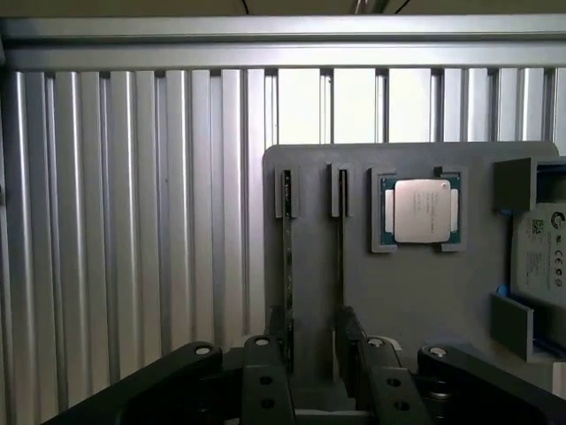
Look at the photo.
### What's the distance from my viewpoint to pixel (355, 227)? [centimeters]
24.6

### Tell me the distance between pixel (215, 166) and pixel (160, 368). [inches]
7.2

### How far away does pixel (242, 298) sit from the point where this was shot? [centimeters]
25.6

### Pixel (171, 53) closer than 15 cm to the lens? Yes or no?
no

